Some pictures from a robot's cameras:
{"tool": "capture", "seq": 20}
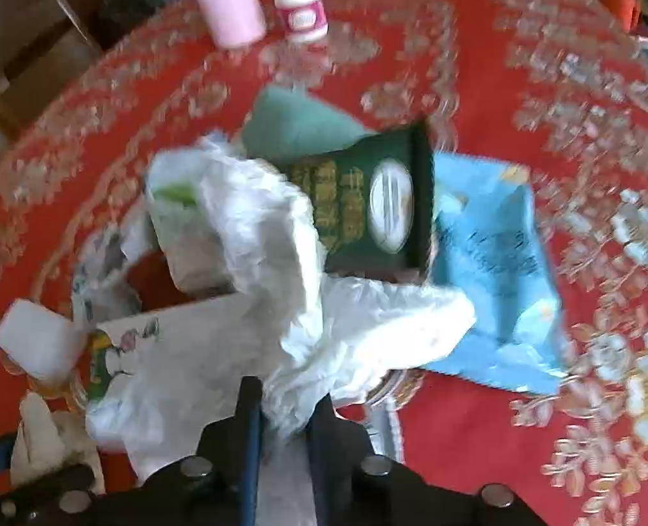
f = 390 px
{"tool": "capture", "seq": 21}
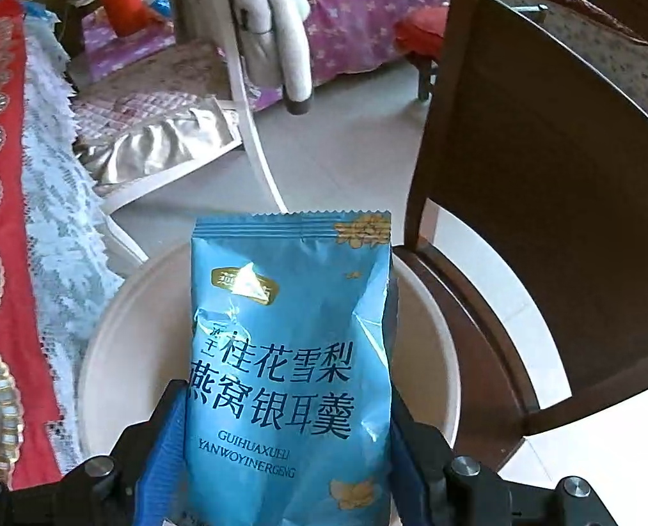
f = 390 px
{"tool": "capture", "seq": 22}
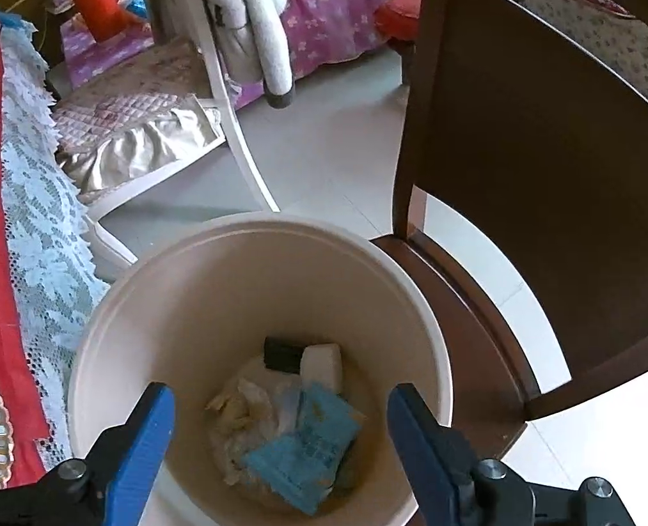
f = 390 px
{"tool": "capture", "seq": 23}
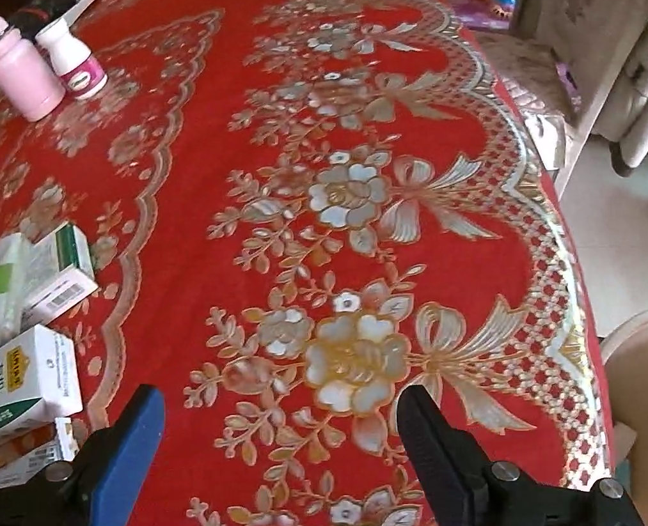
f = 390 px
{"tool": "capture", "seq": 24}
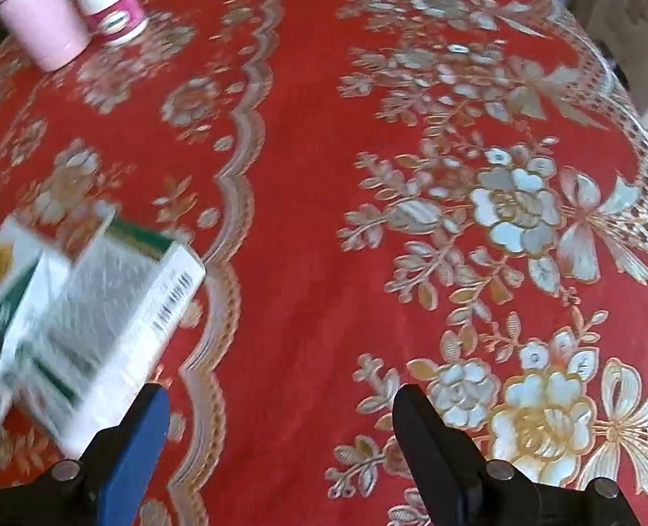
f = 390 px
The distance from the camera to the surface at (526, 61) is 23.1 centimetres.
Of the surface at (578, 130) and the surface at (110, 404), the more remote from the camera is the surface at (578, 130).
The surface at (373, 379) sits 15.2 centimetres from the camera.
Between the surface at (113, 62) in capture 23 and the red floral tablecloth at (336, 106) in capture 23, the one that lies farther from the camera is the surface at (113, 62) in capture 23.
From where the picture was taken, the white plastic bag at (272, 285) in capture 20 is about 12.5 centimetres away.
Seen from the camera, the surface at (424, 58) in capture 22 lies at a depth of 36.0 centimetres.
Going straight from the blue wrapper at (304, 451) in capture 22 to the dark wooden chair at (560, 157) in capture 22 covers 38.4 centimetres.
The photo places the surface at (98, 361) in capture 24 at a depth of 13.2 centimetres.
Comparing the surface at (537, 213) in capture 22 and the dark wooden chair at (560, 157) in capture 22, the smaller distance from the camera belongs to the dark wooden chair at (560, 157) in capture 22.
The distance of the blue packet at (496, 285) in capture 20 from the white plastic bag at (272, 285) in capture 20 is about 10.0 centimetres.
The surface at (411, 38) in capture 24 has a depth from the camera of 25.0 centimetres.
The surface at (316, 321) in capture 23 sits 20.3 centimetres from the camera.
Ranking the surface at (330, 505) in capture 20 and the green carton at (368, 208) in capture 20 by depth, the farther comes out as the green carton at (368, 208) in capture 20.
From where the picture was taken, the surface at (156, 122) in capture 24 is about 24.0 centimetres away.
